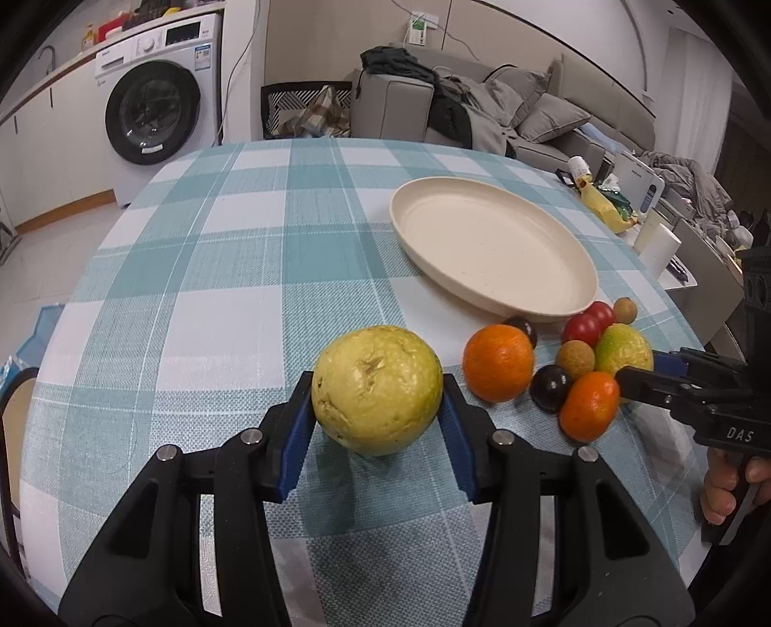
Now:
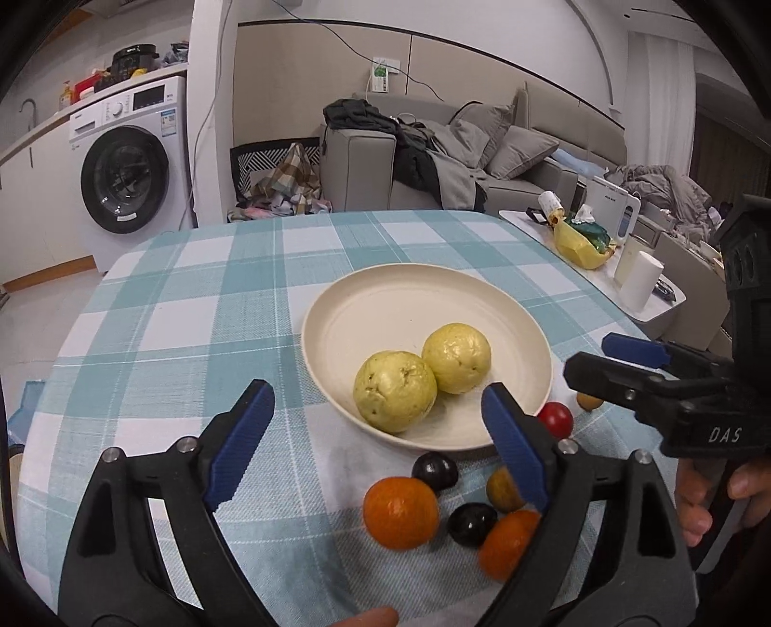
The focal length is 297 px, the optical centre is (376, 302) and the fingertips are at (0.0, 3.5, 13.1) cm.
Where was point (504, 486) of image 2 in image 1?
[576, 352]
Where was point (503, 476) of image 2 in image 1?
[574, 345]
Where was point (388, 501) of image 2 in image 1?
[496, 343]
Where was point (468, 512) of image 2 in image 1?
[548, 374]
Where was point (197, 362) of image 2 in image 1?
[272, 240]
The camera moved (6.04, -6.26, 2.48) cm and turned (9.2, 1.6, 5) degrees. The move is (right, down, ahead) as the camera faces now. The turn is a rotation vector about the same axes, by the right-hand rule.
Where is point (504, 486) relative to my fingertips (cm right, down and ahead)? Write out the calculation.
Same point in image 1: (576, 352)
Lens distortion: too large to triangulate
Depth ≈ 14.4 cm
Right of the camera ≈ 7.9 cm
Down from the camera ≈ 11.3 cm
From the fingertips = (right, down, depth) − fingertips = (7.9, 11.3, 14.4) − (0.0, 3.5, 13.1) = (7.9, 7.8, 1.3) cm
Is that point where the fingertips would close? no
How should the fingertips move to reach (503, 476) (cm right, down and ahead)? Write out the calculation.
Same point in image 1: (574, 345)
Lens distortion: too large to triangulate
Depth ≈ 15.0 cm
Right of the camera ≈ 8.0 cm
Down from the camera ≈ 10.9 cm
From the fingertips = (right, down, depth) − fingertips = (8.0, 10.9, 15.0) − (0.0, 3.5, 13.1) = (8.0, 7.4, 1.9) cm
Is that point where the fingertips would close? no
